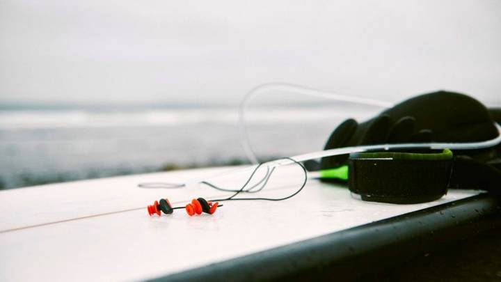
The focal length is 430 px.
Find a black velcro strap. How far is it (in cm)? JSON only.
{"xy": [399, 175], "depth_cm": 37.7}
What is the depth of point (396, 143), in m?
0.482
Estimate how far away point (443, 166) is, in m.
0.385
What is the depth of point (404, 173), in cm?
37.6
